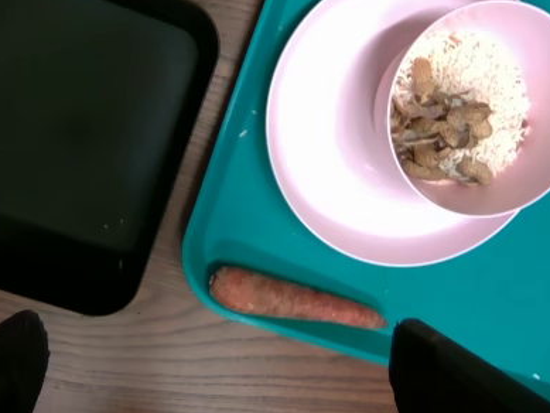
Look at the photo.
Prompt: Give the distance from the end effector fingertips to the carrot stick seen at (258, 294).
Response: ~7.8 in

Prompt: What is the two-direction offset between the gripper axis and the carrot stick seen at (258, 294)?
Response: right: 0.9 in, then down: 4.8 in

